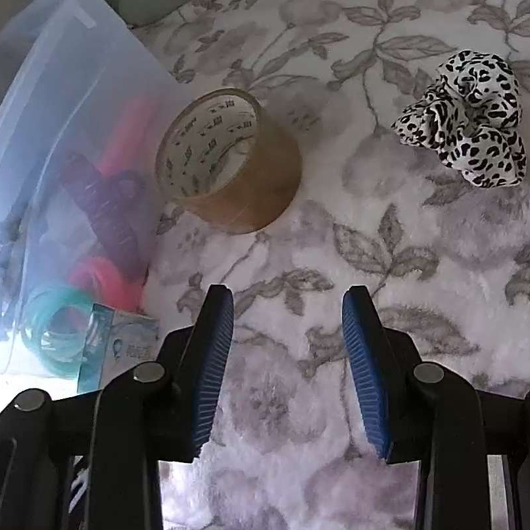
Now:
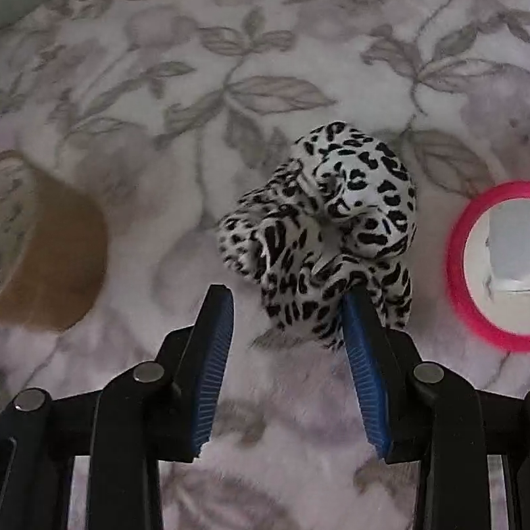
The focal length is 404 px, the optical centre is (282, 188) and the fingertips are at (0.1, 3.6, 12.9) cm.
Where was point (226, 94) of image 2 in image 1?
[377, 50]
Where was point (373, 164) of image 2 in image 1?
[492, 66]
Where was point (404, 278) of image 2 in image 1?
[519, 142]
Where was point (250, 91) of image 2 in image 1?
[394, 47]
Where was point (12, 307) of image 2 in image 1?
[225, 204]
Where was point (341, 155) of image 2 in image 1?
[472, 64]
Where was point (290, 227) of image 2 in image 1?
[448, 105]
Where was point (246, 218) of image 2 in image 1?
[416, 113]
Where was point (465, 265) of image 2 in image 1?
out of view
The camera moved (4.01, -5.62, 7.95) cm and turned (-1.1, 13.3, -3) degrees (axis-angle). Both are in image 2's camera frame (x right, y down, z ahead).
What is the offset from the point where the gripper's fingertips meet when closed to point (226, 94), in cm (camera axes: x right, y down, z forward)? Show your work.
Match in image 1: (377, 50)
Lens distortion: too large to triangulate
Depth by eye: about 21.5 cm
Right of the camera: about -3.1 cm
Down from the camera: about -5.1 cm
From the fingertips = (right, down, depth) - fingertips = (-3.1, -5.1, 21.5) - (0.1, 3.6, 12.9) = (-3.2, -8.7, 8.6) cm
Would closing now pinch that exact spot? no
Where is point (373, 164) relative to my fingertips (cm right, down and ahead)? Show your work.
Match in image 1: (492, 66)
Lens distortion: too large to triangulate
Depth by eye: about 12.9 cm
Right of the camera = (x - centre x) * depth / focal length = (373 - 282) * 12.9 / 404 = 2.9 cm
Down from the camera = (y - centre y) * depth / focal length = (164 - 188) * 12.9 / 404 = -0.8 cm
From the fingertips = (right, down, depth) - fingertips = (2.9, -0.8, 12.9) - (0.1, 3.6, 12.9) = (2.8, -4.4, 0.0) cm
Would closing now pinch that exact spot? no
